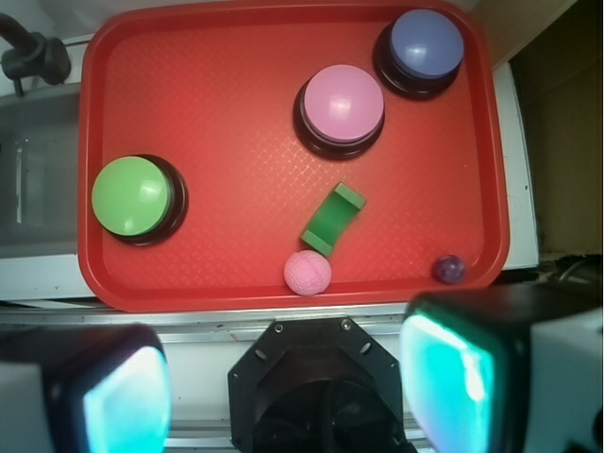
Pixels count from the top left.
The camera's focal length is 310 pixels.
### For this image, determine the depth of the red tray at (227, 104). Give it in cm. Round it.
31cm

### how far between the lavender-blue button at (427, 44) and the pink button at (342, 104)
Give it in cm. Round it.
10cm

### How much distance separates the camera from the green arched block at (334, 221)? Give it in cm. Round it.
28cm

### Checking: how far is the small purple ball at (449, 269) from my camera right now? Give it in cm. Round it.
28cm

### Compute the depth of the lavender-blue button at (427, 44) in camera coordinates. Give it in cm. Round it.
27cm

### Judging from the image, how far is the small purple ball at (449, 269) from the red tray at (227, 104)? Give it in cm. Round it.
26cm

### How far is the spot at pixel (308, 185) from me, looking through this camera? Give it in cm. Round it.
30cm

